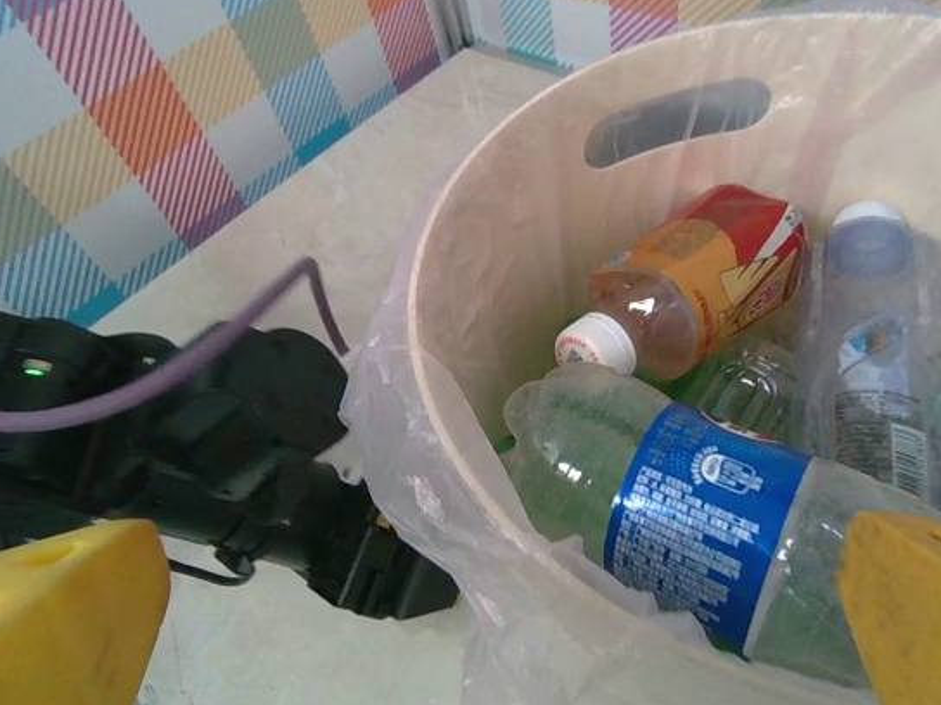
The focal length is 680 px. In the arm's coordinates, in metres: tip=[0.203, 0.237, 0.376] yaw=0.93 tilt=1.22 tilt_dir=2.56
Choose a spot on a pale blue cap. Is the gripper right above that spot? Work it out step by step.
Pale blue cap: at (870, 215)
Going straight down, the gripper lands at: (560, 698)
Offset right in the image ≈ 0.152 m
Offset up in the image ≈ 0.202 m
Image right, in the arm's axes = (cos(yaw), sin(yaw)) = (cos(0.93), sin(0.93)) = (0.598, 0.802)
Image up, in the arm's axes = (-sin(yaw), cos(yaw)) = (-0.802, 0.598)
Move = offset right · image right + offset up · image up = 0.152 · (0.598, 0.802) + 0.202 · (-0.802, 0.598) = (-0.071, 0.243) m
New position = tip + move = (0.203, 0.237) + (-0.071, 0.243) = (0.132, 0.480) m
Length of the move = √((-0.071)² + 0.243²) = 0.253 m
Lined up (within 0.02 m)? 0.253 ≥ 0.02, so no
